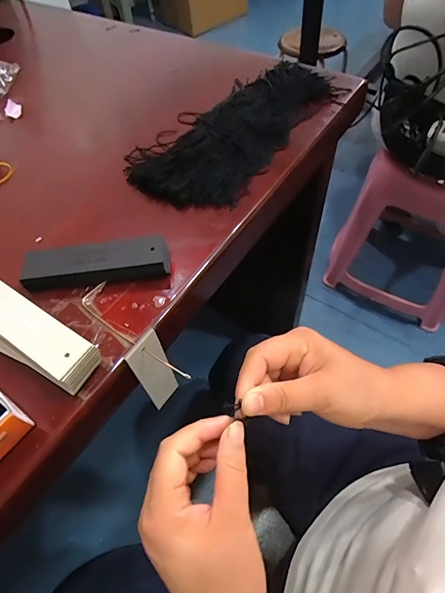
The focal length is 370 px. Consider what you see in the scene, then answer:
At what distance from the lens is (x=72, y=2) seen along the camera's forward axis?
1925 mm

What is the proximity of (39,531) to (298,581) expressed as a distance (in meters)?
0.723

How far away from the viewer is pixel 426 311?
103.3cm

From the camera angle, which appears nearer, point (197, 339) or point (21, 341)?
point (21, 341)

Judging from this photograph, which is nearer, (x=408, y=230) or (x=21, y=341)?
(x=21, y=341)

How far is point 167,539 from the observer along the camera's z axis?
201 mm

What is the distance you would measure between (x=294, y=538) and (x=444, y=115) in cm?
70.6

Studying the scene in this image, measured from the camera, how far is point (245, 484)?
223 mm

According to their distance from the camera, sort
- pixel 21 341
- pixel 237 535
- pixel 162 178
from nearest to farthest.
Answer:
pixel 237 535 < pixel 21 341 < pixel 162 178

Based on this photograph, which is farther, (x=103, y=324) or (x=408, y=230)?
(x=408, y=230)

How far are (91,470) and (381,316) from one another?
90.0cm

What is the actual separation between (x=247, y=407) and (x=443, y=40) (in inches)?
25.51

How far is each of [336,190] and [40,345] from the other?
1263 mm

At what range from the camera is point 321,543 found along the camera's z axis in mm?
333

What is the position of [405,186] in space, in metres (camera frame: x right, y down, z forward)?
(0.397, -0.239, 0.797)

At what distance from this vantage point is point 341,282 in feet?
3.611

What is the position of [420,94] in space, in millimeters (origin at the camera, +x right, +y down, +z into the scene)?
(323, -329, 599)

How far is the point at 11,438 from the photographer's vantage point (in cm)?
24.3

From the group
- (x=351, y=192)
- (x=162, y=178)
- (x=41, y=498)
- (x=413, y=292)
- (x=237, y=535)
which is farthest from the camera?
(x=351, y=192)

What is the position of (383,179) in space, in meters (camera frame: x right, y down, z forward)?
(0.369, -0.267, 0.841)

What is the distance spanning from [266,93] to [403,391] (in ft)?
1.210

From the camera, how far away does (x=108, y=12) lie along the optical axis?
6.716 ft

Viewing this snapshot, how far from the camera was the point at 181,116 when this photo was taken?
18.28 inches
